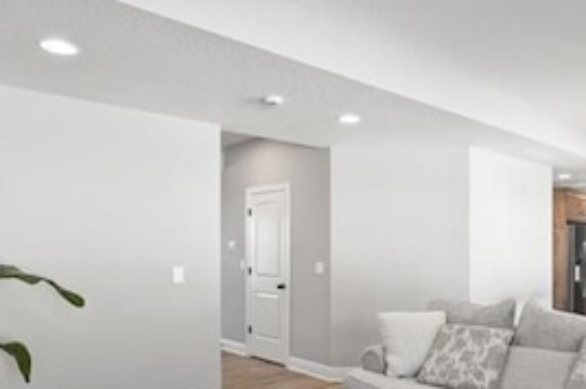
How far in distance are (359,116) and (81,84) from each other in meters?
1.84

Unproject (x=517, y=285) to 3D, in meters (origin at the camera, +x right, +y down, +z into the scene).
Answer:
(2.51, 1.01, 5.47)

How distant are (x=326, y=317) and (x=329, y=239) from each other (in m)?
0.80

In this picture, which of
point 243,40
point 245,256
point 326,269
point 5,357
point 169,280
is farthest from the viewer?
point 245,256

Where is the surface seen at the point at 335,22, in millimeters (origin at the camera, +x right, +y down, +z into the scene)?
(284, -964, 3194)

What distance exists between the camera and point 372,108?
12.5 ft

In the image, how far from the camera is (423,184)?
5.09 m

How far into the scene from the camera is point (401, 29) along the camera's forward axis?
10.8 ft

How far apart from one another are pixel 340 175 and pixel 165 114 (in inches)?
71.1

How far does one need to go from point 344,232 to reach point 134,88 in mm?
2454

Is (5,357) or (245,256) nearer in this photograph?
(5,357)

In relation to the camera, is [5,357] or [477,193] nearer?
[5,357]

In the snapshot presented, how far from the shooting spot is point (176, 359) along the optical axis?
429cm

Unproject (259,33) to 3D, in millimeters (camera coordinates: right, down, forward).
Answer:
(-131, -787, 2861)

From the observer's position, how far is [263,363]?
5.98 m

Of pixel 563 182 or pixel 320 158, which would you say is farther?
pixel 563 182

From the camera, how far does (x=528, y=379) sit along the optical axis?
2.78 m

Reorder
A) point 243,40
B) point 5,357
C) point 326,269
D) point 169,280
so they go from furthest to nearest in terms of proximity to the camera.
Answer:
1. point 326,269
2. point 169,280
3. point 5,357
4. point 243,40

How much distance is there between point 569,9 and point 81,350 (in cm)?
379

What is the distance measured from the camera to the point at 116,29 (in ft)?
9.07

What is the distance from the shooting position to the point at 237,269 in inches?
273

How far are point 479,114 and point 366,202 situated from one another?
1.58 metres

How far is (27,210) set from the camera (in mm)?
3834
